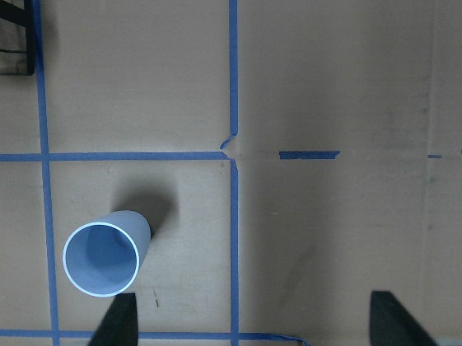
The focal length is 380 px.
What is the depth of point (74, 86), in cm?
47.3
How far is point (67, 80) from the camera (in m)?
0.472
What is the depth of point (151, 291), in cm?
49.9
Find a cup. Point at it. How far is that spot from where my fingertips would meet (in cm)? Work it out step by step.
Where the fingertips would meet: pixel (255, 295), depth: about 16.0 cm
Cup: pixel (104, 252), depth: about 46.3 cm
Forward = object depth - fingertip depth = 46.3 - 16.0 = 30.3 cm
Right of the fingertips: about -16.2 cm
Down from the fingertips: about 5.8 cm
Straight-line distance = sqrt(forward^2 + right^2 + down^2) = sqrt(30.3^2 + (-16.2)^2 + 5.8^2) = 34.8 cm
